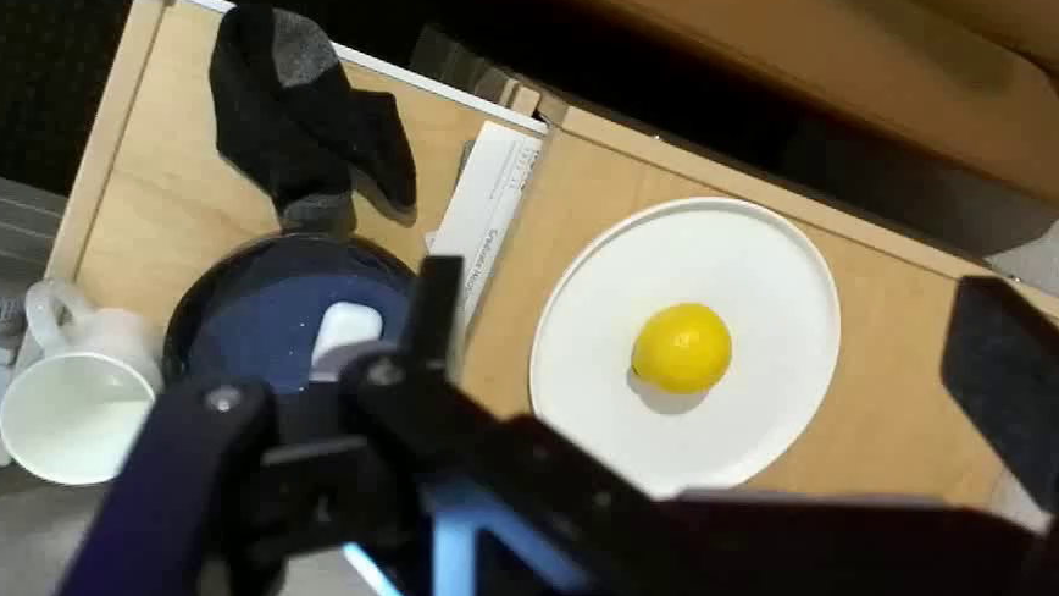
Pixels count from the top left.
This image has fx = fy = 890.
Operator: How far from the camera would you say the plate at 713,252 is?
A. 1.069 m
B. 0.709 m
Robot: B. 0.709 m
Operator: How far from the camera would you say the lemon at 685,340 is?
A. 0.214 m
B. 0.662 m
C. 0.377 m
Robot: B. 0.662 m
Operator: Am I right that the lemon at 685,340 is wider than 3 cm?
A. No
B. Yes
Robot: B. Yes
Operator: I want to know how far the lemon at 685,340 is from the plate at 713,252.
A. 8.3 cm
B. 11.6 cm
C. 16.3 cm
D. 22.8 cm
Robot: A. 8.3 cm
